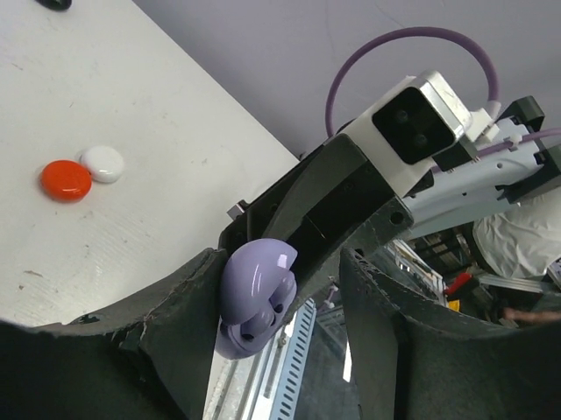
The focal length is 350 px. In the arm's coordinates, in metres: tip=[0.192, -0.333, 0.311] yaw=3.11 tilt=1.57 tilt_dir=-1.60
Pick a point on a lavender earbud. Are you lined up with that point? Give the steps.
Lavender earbud: pixel (258, 288)
Spot straight below the gripper: (85, 378)
Gap right in the image: about -0.014 m (as if seen from straight overhead; perspective puts the point's pixel right of the landing spot)
Gap up in the image: about -0.022 m (as if seen from straight overhead; perspective puts the point's pixel above the landing spot)
Image right, in the arm's axes = (cos(yaw), sin(yaw)) = (cos(3.11), sin(3.11)) = (-1.000, 0.032)
Image up, in the arm's axes = (-sin(yaw), cos(yaw)) = (-0.032, -1.000)
Move = gap right * image right + gap up * image up = -0.014 * (-1.000, 0.032) + (-0.022) * (-0.032, -1.000) = (0.015, 0.022) m
New position = tip + move = (0.192, -0.333) + (0.015, 0.022) = (0.207, -0.311) m
Length of the move = sqrt(0.015^2 + 0.022^2) = 0.027 m
Lined up (within 0.02 m)? 0.027 >= 0.02, so no
